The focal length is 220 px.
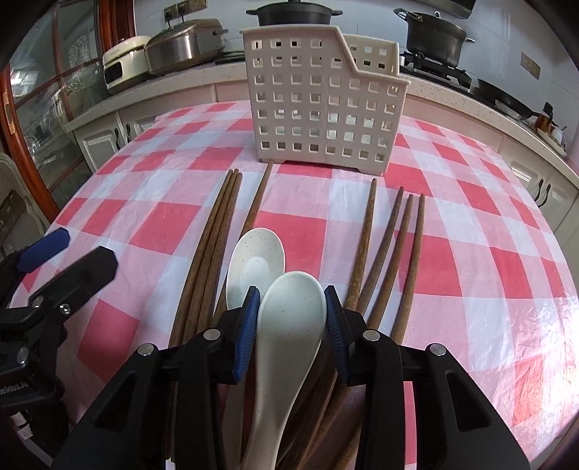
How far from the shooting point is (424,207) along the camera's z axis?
187mm

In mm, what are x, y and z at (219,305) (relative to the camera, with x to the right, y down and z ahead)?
(-44, 41, 130)

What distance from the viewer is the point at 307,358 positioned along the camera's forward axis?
9.8 cm

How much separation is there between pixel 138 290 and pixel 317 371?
0.137 m

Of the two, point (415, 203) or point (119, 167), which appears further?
point (119, 167)

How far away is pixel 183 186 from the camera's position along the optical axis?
216 millimetres

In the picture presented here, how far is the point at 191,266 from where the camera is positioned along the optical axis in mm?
147

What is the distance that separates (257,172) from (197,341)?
18.9 cm

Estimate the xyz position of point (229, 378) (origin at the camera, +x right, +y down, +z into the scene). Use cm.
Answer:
(-2.0, 4.6, 6.2)

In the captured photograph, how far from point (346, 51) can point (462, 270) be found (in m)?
0.200

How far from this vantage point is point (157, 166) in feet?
0.835

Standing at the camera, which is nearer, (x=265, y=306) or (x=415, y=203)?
(x=265, y=306)

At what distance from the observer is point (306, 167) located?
0.229 m

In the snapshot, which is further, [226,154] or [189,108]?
[189,108]

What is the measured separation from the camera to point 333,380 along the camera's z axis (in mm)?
98

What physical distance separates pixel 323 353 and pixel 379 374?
0.062m

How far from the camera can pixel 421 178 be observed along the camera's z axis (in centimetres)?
22.1

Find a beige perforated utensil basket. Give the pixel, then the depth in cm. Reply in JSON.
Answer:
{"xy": [318, 105], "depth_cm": 17.4}
